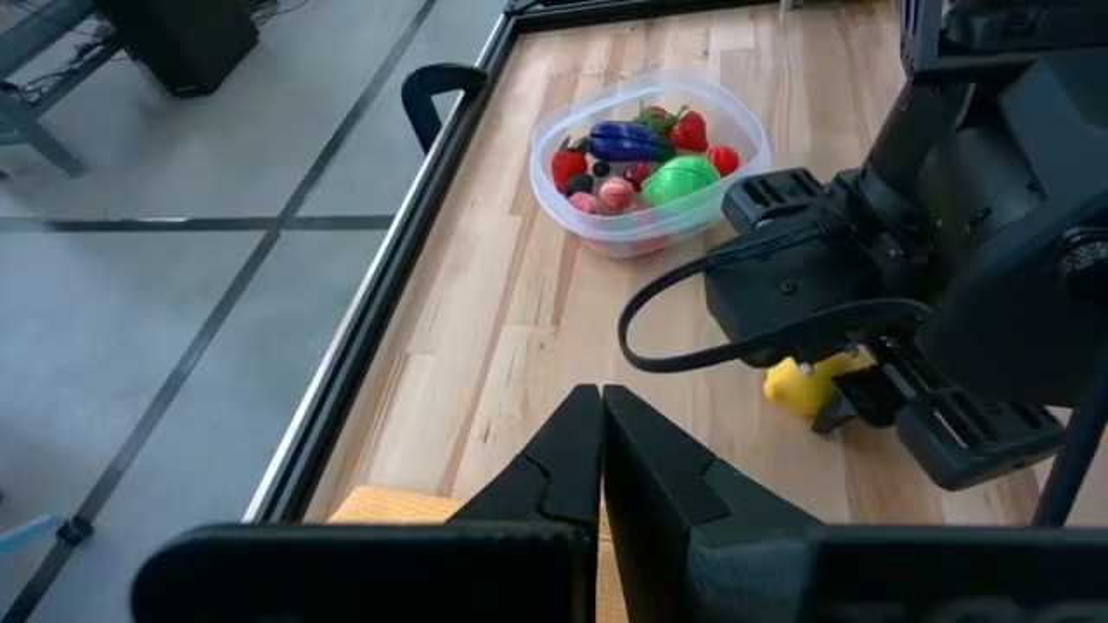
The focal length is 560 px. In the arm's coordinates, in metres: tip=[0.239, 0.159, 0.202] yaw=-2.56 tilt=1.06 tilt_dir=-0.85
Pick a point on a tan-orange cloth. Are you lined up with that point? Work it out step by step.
Tan-orange cloth: pixel (374, 504)
Where the gripper would land if it went straight down: below the picture
Offset right in the picture ≈ -0.174 m
Offset up in the picture ≈ 0.075 m
Picture right, in the arm's axes = (cos(yaw), sin(yaw)) = (cos(-2.56), sin(-2.56)) = (-0.836, -0.549)
Picture up, in the arm's axes = (-sin(yaw), cos(yaw)) = (0.549, -0.836)
Move = offset right × picture right + offset up × picture up = -0.174 × (-0.836, -0.549) + 0.075 × (0.549, -0.836) = (0.187, 0.033) m
Goal = tip + move = (0.239, 0.159) + (0.187, 0.033) = (0.426, 0.192) m
Distance to move = √(0.187² + 0.033²) = 0.190 m
Lined up (within 0.02 m)? 0.190 ≥ 0.02, so no
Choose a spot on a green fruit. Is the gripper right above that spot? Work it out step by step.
Green fruit: pixel (686, 173)
Where the gripper would land if it went straight down: below the picture
Offset right in the picture ≈ 0.044 m
Offset up in the picture ≈ 0.286 m
Picture right, in the arm's axes = (cos(yaw), sin(yaw)) = (cos(-2.56), sin(-2.56)) = (-0.836, -0.549)
Picture up, in the arm's axes = (-sin(yaw), cos(yaw)) = (0.549, -0.836)
Move = offset right × picture right + offset up × picture up = 0.044 × (-0.836, -0.549) + 0.286 × (0.549, -0.836) = (0.120, -0.263) m
Goal = tip + move = (0.239, 0.159) + (0.120, -0.263) = (0.359, -0.104) m
Distance to move = √(0.120² + (-0.263)²) = 0.289 m
Lined up (within 0.02 m)? 0.289 ≥ 0.02, so no
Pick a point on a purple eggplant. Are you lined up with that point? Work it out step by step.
Purple eggplant: pixel (625, 141)
Where the gripper would land if it went straight down: below the picture
Offset right in the picture ≈ 0.004 m
Offset up in the picture ≈ 0.353 m
Picture right, in the arm's axes = (cos(yaw), sin(yaw)) = (cos(-2.56), sin(-2.56)) = (-0.836, -0.549)
Picture up, in the arm's axes = (-sin(yaw), cos(yaw)) = (0.549, -0.836)
Move = offset right × picture right + offset up × picture up = 0.004 × (-0.836, -0.549) + 0.353 × (0.549, -0.836) = (0.190, -0.297) m
Goal = tip + move = (0.239, 0.159) + (0.190, -0.297) = (0.429, -0.138) m
Distance to move = √(0.190² + (-0.297)²) = 0.353 m
Lined up (within 0.02 m)? 0.353 ≥ 0.02, so no
